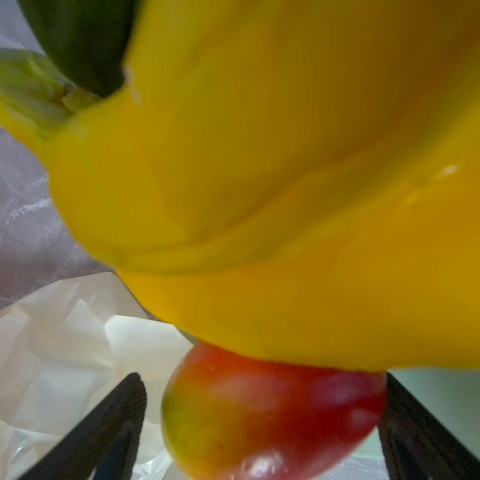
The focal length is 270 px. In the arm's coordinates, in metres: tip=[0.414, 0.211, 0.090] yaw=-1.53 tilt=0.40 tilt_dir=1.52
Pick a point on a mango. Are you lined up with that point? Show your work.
Mango: at (270, 420)
Spot straight below the gripper: (265, 388)
Gap right in the image: about 0.009 m
Gap up in the image: about 0.013 m, after correcting for the viewing angle (in raw pixels, the point is below the landing spot)
Image right, in the arm's axes = (cos(yaw), sin(yaw)) = (cos(-1.53), sin(-1.53)) = (0.041, -0.999)
Image up, in the arm's axes = (-sin(yaw), cos(yaw)) = (0.999, 0.041)
Move = gap right * image right + gap up * image up = 0.009 * (0.041, -0.999) + 0.013 * (0.999, 0.041) = (0.013, -0.008) m
Target = tip + move = (0.414, 0.211) + (0.013, -0.008) = (0.427, 0.203) m
Length of the move = sqrt(0.013^2 + (-0.008)^2) = 0.015 m
Lined up (within 0.02 m)? 0.015 < 0.02, so yes
